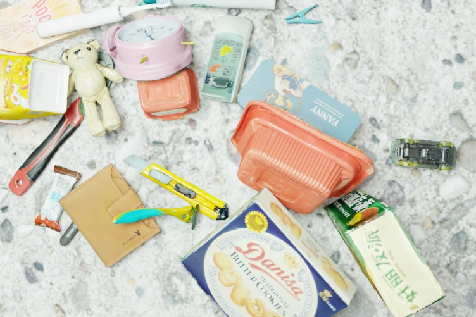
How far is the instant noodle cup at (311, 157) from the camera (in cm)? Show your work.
Edges: (244, 108), (371, 174)
Real span parallel to the image plane ≈ 20.0 cm
Span in pixels = sqrt((371 - 244)^2 + (174 - 108)^2) = 143 px
Focal length ≈ 580 px
Depth = focal length * real span / span in pixels = 580 * 20.0 / 143 = 81.1 cm
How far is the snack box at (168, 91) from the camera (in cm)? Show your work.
Edges: (140, 104), (198, 88)
Real span parallel to the image plane ≈ 9.2 cm
Span in pixels = sqrt((198 - 140)^2 + (104 - 88)^2) = 60 px
Depth = focal length * real span / span in pixels = 580 * 9.2 / 60 = 88.9 cm
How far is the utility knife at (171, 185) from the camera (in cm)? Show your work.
Edges: (126, 157), (227, 216)
Real span parallel to the image plane ≈ 18.3 cm
Span in pixels = sqrt((227 - 126)^2 + (216 - 157)^2) = 117 px
Depth = focal length * real span / span in pixels = 580 * 18.3 / 117 = 90.7 cm
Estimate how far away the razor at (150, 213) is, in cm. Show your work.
Edges: (114, 217), (194, 221)
Real span parallel to the image plane ≈ 12.2 cm
Span in pixels = sqrt((194 - 114)^2 + (221 - 217)^2) = 80 px
Depth = focal length * real span / span in pixels = 580 * 12.2 / 80 = 88.5 cm
